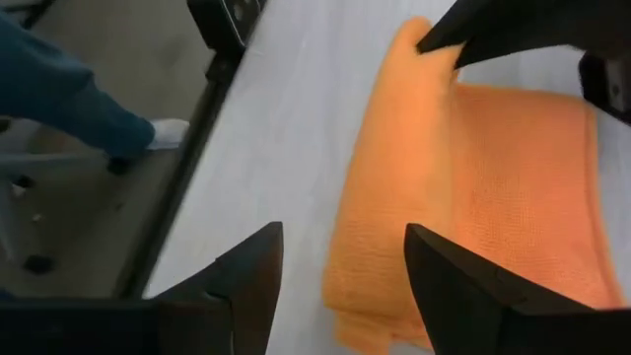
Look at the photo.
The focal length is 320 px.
camera-to-table located at <251, 177> distance: 19.4 cm
camera-to-spot at <538, 250> distance: 15.9 cm
camera-to-spot at <343, 248> distance: 12.5 cm
camera-to-spot at <287, 285> distance: 16.6 cm
camera-to-spot at <328, 118> distance: 21.0 cm
camera-to-spot at <228, 90> distance: 22.6 cm
the table located at <251, 177> to the spot at <328, 118> straight line: 6.3 cm
the spot at <488, 83> depth: 21.4 cm
